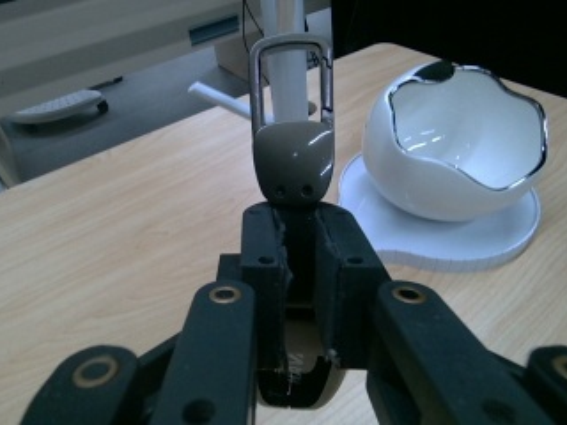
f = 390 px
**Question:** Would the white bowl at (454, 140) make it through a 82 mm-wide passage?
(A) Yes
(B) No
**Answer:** B

